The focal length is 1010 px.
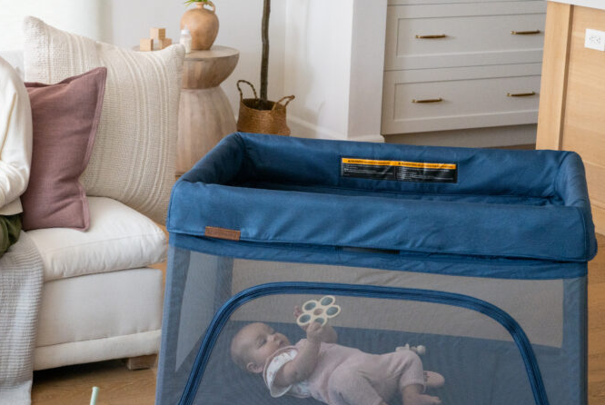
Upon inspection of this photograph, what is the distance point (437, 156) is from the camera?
2.36 m

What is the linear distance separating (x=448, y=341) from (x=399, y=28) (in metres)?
2.94

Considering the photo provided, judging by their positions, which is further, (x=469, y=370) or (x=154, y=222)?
(x=154, y=222)

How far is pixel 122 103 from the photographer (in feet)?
8.97

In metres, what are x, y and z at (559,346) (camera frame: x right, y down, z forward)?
(0.49, 0.27, 1.92)

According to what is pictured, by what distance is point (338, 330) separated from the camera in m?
1.94

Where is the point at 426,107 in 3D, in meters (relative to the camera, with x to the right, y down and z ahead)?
(0.59, -0.45, 4.86)

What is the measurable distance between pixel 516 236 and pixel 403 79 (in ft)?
9.77

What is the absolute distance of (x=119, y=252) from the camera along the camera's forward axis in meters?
2.47

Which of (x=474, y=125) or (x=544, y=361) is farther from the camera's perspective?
(x=474, y=125)

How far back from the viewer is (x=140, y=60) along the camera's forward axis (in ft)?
9.23

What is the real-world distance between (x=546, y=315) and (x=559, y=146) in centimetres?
225

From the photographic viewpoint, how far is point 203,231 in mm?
1917

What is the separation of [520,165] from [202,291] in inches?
32.8

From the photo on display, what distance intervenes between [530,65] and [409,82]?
2.24 ft

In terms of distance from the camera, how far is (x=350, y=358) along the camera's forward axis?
1958mm

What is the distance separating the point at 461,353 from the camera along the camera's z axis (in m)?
1.95

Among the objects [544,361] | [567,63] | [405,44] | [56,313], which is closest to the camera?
[544,361]

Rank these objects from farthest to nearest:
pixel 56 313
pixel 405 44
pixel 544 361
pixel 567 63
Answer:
pixel 405 44
pixel 567 63
pixel 56 313
pixel 544 361

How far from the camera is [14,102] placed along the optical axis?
244 cm

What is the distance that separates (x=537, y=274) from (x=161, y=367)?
2.47 ft

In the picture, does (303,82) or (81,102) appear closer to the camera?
(81,102)

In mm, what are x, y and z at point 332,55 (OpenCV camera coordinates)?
(137, -682, 4703)
